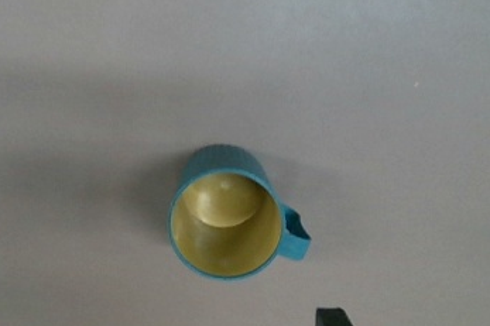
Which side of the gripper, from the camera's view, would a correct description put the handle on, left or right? right
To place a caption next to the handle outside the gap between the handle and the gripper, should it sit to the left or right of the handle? right
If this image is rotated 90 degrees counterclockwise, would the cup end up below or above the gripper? above
